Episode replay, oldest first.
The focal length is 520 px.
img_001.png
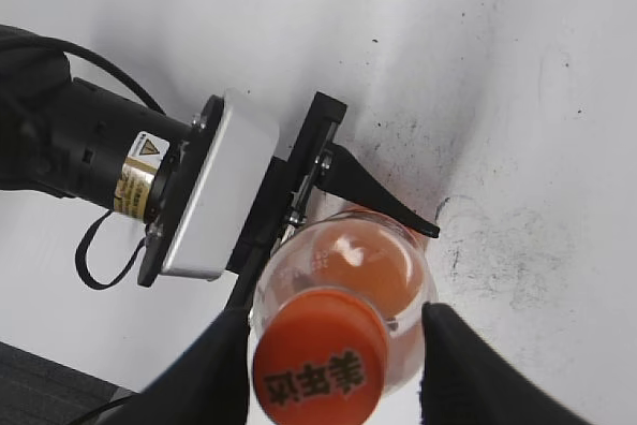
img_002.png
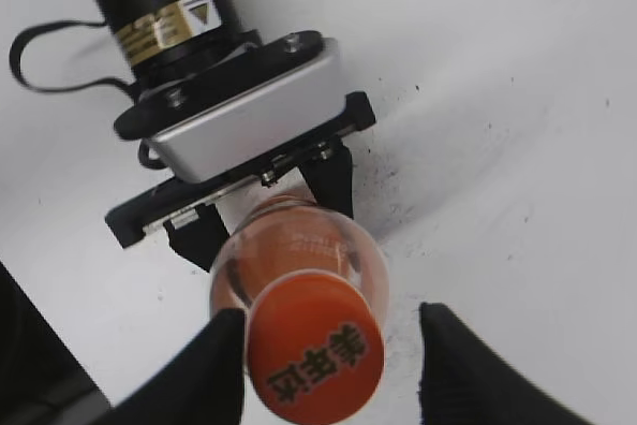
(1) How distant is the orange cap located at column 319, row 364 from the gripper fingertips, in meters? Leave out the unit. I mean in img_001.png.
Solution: 0.011
